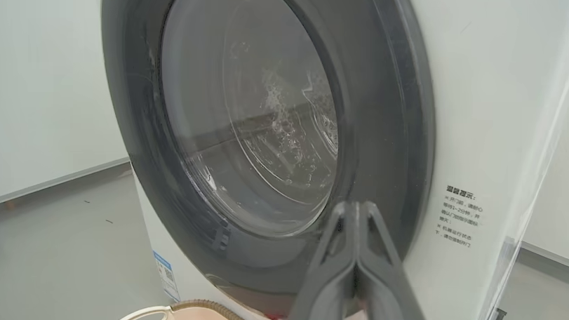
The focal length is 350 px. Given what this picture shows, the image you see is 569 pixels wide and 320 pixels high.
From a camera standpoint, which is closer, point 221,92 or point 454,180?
point 454,180

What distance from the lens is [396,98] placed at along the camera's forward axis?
0.797 feet

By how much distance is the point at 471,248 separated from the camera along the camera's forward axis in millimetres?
247

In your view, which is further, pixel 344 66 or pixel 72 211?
pixel 72 211

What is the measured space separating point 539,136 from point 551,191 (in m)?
0.65

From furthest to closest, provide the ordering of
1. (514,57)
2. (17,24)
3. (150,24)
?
(17,24), (150,24), (514,57)

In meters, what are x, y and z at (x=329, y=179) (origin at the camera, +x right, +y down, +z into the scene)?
(0.047, 0.020, 0.359)

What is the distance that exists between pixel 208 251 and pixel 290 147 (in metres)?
0.20

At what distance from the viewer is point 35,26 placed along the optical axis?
3.432ft

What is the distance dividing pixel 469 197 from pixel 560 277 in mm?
810

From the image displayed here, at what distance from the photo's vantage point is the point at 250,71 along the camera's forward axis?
1.352 ft

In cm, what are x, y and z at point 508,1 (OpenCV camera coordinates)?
(13.7, -9.9, 20.5)

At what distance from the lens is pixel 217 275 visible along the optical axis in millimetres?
483

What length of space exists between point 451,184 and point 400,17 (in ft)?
0.41

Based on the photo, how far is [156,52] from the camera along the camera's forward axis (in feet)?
1.54

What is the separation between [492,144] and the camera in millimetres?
222

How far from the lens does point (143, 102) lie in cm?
51.1

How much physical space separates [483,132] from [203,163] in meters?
0.38

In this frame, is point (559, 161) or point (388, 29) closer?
point (388, 29)

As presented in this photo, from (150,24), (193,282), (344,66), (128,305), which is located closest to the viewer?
(344,66)

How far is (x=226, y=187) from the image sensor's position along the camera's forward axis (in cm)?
50.0

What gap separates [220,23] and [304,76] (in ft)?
0.40

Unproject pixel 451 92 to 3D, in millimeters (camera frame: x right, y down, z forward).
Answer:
(118, -48, 237)
